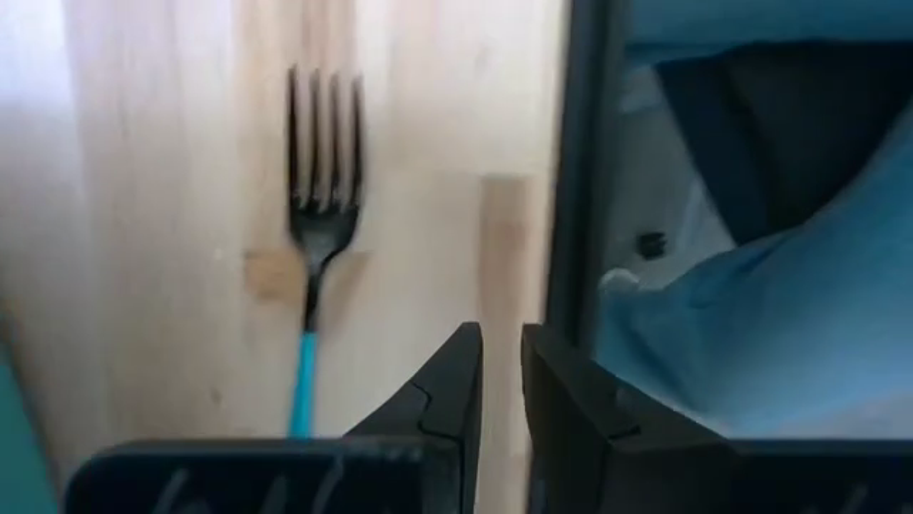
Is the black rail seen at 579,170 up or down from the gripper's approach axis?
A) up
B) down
A) up
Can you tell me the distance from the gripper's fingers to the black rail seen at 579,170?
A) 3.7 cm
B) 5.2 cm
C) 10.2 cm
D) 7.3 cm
D) 7.3 cm
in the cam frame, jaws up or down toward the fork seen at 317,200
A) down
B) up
B) up
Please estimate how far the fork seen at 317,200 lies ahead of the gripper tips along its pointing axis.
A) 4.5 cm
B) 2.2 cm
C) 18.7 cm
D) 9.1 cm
A) 4.5 cm
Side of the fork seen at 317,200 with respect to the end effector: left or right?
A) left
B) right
A) left
